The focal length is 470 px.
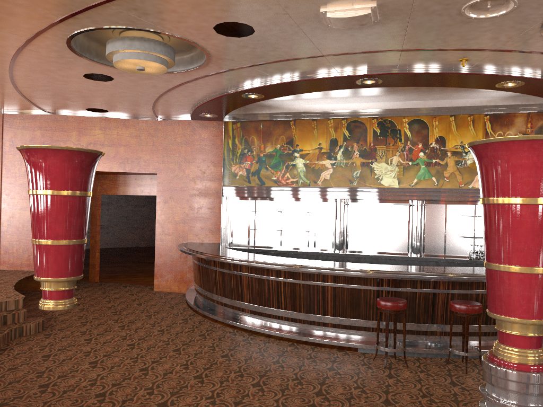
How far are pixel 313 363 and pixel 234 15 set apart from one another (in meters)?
3.83

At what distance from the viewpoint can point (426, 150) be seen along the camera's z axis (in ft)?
28.2

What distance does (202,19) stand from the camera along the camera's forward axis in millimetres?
4594

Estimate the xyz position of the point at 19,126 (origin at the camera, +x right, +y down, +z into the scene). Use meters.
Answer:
(-5.09, -1.68, 9.49)

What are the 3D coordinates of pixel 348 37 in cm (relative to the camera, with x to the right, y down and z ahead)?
(82, -183, 498)

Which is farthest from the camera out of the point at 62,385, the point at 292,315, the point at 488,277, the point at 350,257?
the point at 350,257

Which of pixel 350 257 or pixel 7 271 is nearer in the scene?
pixel 350 257

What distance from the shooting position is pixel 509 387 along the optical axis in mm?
1573

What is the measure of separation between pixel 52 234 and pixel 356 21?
341cm

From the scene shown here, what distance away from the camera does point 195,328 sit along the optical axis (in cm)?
683

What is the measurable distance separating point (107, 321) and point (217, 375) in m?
2.88

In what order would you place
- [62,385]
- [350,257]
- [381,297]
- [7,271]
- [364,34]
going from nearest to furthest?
[62,385]
[364,34]
[381,297]
[350,257]
[7,271]

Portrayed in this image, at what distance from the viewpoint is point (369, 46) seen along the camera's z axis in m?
5.22

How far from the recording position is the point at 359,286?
6002 millimetres

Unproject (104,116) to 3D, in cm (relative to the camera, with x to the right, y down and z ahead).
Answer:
(-342, -192, 961)

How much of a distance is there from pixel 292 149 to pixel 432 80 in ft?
11.6

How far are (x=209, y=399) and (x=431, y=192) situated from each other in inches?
229

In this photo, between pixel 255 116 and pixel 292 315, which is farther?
pixel 255 116

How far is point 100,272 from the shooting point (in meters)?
12.7

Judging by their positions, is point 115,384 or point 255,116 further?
point 255,116

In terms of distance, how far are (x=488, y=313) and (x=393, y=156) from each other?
7359mm

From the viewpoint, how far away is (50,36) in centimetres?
519

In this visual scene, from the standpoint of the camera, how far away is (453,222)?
865 cm
